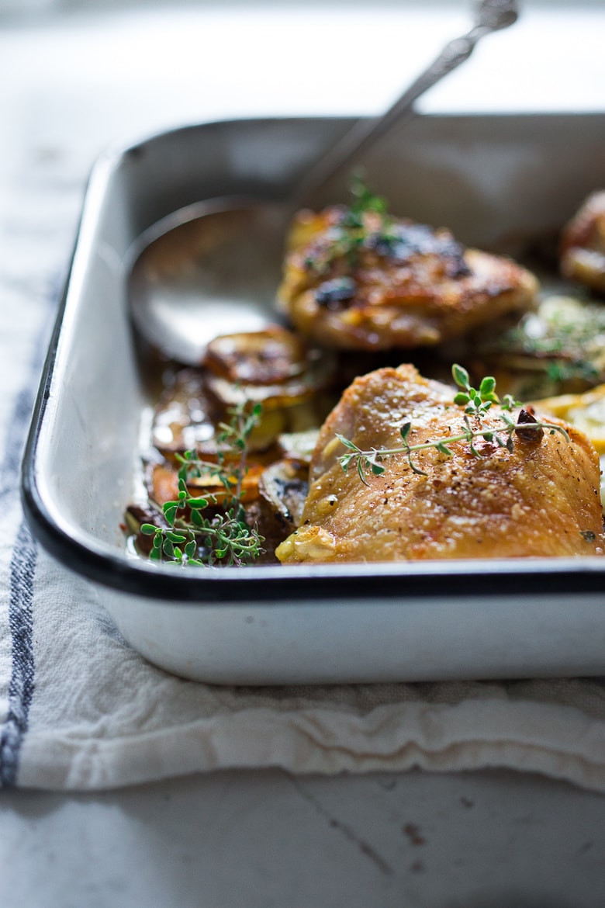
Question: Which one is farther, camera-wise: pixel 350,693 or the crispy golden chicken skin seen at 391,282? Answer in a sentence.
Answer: The crispy golden chicken skin seen at 391,282 is the farther one.

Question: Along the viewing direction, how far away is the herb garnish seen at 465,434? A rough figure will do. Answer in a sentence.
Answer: It's roughly 40 cm from the lens.

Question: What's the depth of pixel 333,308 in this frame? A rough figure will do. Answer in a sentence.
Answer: It's roughly 53 cm from the lens.

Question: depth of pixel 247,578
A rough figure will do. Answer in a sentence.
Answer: It's roughly 36 cm from the lens.

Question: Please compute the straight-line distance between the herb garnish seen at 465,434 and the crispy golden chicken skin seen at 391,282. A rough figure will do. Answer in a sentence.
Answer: My estimate is 14 cm.

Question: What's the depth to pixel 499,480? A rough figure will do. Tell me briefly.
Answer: 40 cm.

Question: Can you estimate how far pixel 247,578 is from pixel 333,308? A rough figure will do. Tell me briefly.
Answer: Approximately 19 cm.

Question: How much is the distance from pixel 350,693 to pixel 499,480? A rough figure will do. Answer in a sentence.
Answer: It comes to 8 cm.

